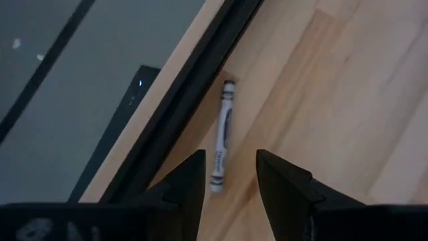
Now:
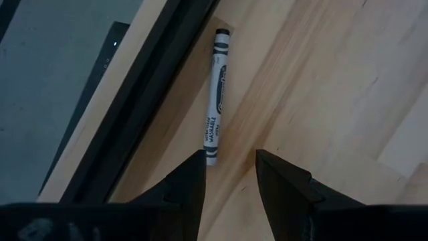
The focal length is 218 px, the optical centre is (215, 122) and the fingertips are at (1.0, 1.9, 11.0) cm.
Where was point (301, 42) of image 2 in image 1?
[295, 89]
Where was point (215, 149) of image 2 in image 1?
[221, 178]
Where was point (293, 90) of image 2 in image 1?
[289, 129]
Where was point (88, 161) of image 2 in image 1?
[115, 184]
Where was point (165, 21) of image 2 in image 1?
[188, 68]
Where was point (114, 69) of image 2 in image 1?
[145, 103]
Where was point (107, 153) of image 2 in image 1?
[131, 178]
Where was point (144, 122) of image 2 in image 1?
[162, 153]
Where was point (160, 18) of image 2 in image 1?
[185, 66]
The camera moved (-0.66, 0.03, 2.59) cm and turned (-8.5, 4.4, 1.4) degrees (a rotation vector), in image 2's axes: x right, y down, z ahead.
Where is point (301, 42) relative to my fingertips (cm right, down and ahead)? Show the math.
Same point in image 1: (295, 89)
Lens distortion: small
Corrected for the turn = (295, 89) rotated by (8.5, -4.4, -1.4) degrees = (278, 54)
Shift in x = 278 - 301 = -23 px
Pixels from centre = 278 - 215 = 63 px
Depth = (focal length · move right - pixels from centre · move ahead) / shift = (218 · (-0.66) - 63 · 2.59) / (-23) = (-143.88 - 163.17) / (-23) = -307.05 / (-23) = 13.3 cm
Right of the camera = (x - centre x) · depth / focal length = (301 - 215) · 13.3 / 218 = 5.2 cm
Down from the camera = (y - centre y) · depth / focal length = (42 - 122) · 13.3 / 218 = -4.9 cm
From the fingertips = (right, down, depth) - fingertips = (5.2, -4.9, 13.3) - (1.0, 1.9, 11.0) = (4.2, -6.8, 2.3) cm
Between the fingers? no
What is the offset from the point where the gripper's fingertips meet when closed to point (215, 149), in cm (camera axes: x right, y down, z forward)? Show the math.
Same point in image 1: (221, 178)
Lens distortion: small
Corrected for the turn = (221, 178) rotated by (8.5, -4.4, -1.4) degrees = (205, 145)
Shift in x = 205 - 215 = -10 px
Pixels from centre = 205 - 215 = -10 px
Depth = (focal length · move right - pixels from centre · move ahead) / shift = (218 · (-0.66) - (-10) · 2.59) / (-10) = (-143.88 - (-25.9)) / (-10) = -117.98 / (-10) = 11.8 cm
Right of the camera = (x - centre x) · depth / focal length = (215 - 215) · 11.8 / 218 = 0.0 cm
Down from the camera = (y - centre y) · depth / focal length = (149 - 122) · 11.8 / 218 = 1.5 cm
From the fingertips = (right, down, depth) - fingertips = (0.0, 1.5, 11.8) - (1.0, 1.9, 11.0) = (-1.0, -0.4, 0.8) cm
Between the fingers? maybe
